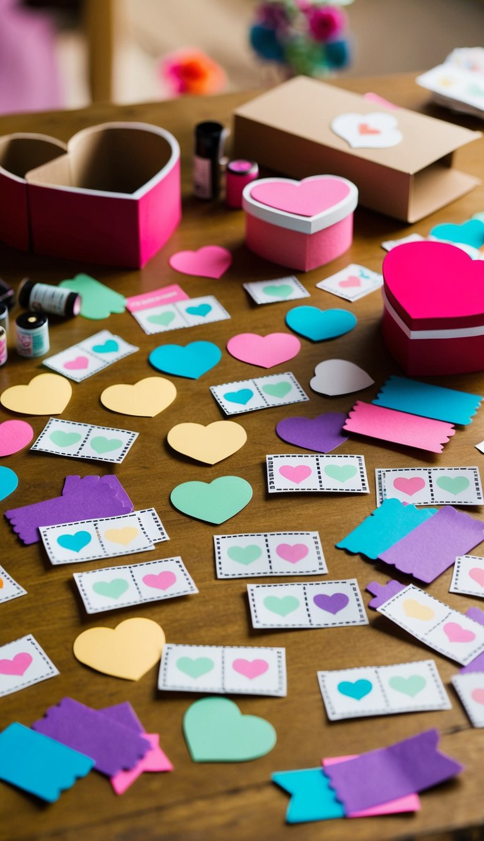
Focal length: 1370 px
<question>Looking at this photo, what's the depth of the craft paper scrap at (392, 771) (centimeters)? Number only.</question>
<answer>71.9</answer>
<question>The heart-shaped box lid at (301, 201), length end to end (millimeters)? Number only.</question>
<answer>88</answer>
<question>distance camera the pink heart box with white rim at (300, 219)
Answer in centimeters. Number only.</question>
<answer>102.7</answer>
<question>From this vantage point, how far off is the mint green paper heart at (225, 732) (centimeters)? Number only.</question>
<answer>73.6</answer>
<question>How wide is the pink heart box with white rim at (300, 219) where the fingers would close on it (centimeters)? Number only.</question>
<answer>8.2</answer>
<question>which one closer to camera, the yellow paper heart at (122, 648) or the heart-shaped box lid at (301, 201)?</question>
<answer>yellow paper heart</answer>
